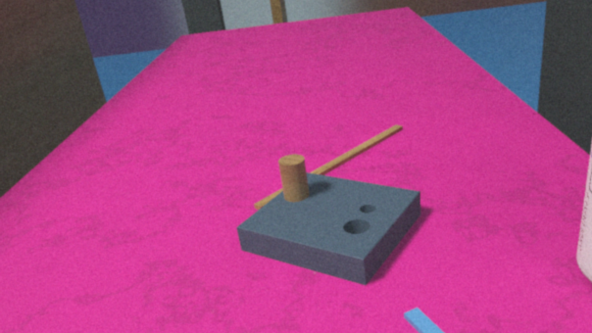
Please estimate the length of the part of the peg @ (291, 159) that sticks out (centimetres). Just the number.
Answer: 2.8
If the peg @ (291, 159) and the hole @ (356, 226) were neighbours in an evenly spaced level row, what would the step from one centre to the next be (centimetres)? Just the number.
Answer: 6.2
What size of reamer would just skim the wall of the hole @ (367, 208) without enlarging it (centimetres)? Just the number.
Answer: 1.1
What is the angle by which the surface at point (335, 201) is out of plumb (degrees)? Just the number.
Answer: 90
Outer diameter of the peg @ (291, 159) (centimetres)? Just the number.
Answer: 1.8
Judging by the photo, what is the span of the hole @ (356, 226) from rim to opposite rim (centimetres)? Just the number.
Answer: 1.7
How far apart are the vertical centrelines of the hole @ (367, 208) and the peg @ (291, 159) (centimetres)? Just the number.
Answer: 5.5
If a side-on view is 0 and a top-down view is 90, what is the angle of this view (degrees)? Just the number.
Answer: 25
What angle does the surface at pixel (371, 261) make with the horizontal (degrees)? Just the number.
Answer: 90
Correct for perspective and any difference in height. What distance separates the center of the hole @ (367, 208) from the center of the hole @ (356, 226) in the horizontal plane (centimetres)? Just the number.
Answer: 2.2
